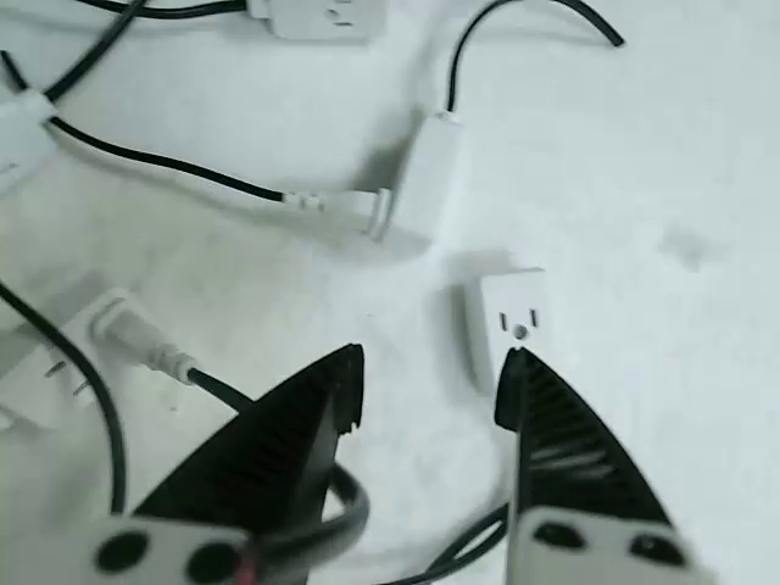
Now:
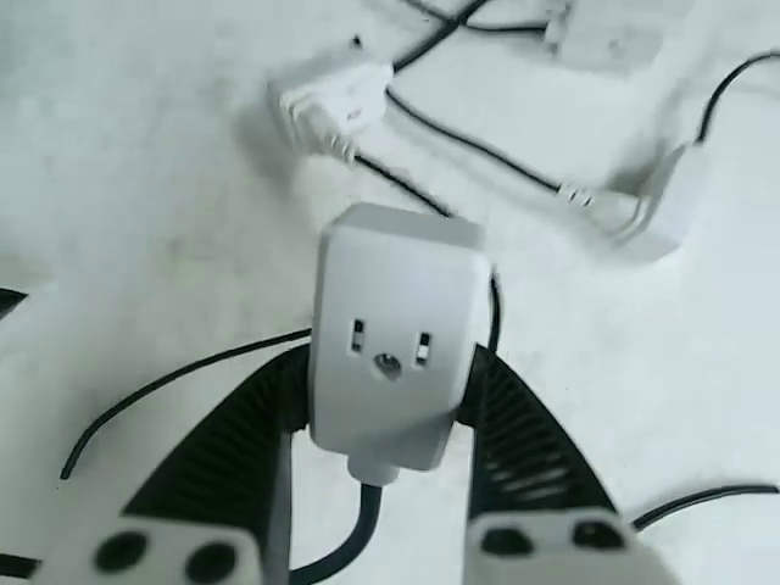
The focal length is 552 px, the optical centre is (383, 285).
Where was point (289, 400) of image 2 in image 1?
on the gripper
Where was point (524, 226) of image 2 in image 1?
[260, 244]
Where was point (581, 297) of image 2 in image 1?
[342, 316]
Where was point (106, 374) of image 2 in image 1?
out of view
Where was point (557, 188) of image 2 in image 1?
[280, 198]
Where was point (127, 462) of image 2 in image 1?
out of view
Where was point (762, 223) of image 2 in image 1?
[533, 180]
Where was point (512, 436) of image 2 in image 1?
on the gripper
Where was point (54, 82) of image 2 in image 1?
out of view
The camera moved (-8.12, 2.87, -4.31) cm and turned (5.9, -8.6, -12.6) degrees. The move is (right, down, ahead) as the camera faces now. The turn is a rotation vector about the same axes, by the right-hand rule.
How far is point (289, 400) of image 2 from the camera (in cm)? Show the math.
In image 1: it moves with the camera, so can't triangulate
Estimated depth ≈ 11.7 cm
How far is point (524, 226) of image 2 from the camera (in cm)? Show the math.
In image 1: (260, 244)
Lens distortion: small
Corrected for the turn = (260, 244) rotated by (-5.9, 8.6, 12.6) degrees = (350, 285)
Parallax in x = 350 - 524 = -174 px
Pixels from centre = 350 - 383 = -33 px
Depth = (focal length * move right - pixels from centre * move ahead) / parallax = (552 * (-8.12) - (-33) * (-4.31)) / (-174) = (-4482.24 - 142.23) / (-174) = -4624.47 / (-174) = 26.6 cm
